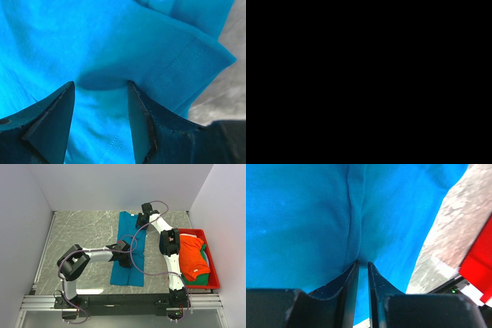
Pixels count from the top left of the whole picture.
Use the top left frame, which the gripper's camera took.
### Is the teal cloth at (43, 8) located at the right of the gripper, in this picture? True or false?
False.

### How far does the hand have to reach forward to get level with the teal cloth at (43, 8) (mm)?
43 millimeters.

